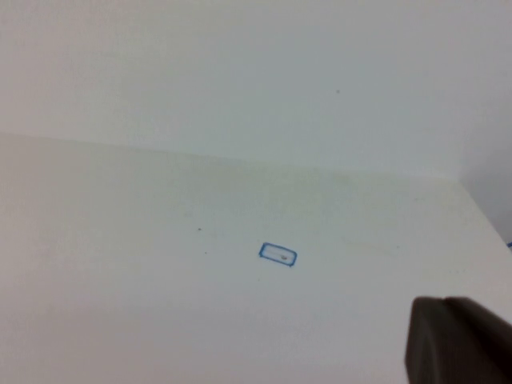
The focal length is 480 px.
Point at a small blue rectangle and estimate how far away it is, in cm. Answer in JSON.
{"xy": [278, 254], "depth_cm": 50.3}
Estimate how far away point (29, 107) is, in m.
0.572
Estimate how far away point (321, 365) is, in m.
0.408
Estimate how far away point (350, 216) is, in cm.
58.0
